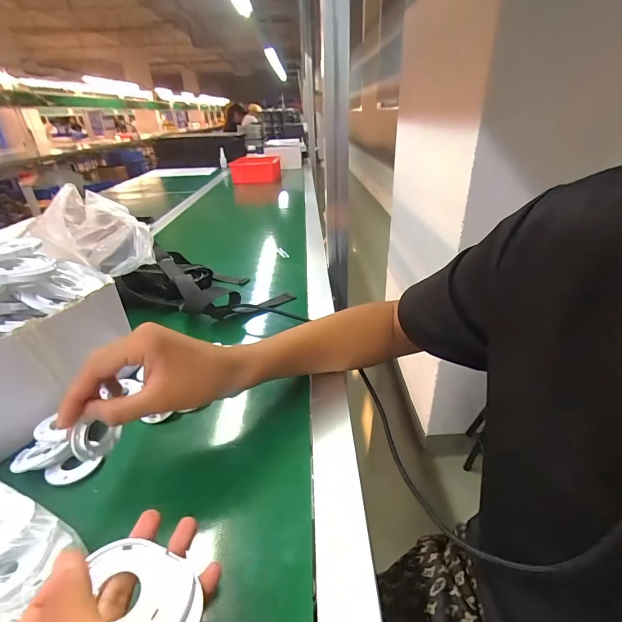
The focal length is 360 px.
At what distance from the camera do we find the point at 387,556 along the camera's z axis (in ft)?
3.65

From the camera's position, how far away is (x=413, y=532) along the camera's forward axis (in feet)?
3.85

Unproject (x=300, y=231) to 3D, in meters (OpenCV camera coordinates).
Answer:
(-0.059, -0.437, 1.953)

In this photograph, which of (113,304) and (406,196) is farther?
(406,196)

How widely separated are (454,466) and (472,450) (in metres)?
0.10

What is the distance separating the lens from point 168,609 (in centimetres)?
18.6

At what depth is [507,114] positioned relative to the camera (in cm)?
76.5

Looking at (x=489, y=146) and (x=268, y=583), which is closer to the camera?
(x=268, y=583)

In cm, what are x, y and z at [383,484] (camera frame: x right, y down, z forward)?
(26.4, 63.3, 130.7)

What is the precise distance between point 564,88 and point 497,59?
17.3 cm

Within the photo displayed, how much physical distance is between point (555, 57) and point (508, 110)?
10.9 centimetres

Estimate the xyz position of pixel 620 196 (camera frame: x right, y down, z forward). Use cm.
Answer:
(17.0, -6.3, 19.6)

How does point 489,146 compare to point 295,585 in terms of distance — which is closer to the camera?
point 295,585

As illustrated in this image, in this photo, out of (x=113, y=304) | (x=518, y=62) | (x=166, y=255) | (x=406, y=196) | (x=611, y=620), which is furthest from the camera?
(x=406, y=196)

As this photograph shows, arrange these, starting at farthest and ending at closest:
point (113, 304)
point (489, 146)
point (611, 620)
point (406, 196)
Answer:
point (406, 196) > point (489, 146) > point (113, 304) > point (611, 620)

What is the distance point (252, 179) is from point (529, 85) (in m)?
1.15

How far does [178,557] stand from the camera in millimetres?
205

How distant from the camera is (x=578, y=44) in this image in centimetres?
68.6

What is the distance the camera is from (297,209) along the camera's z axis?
1.82 meters

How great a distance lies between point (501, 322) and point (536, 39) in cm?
72.0

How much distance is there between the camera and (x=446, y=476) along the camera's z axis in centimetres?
137.6

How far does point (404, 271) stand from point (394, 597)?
1.64 metres

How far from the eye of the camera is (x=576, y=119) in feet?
2.60
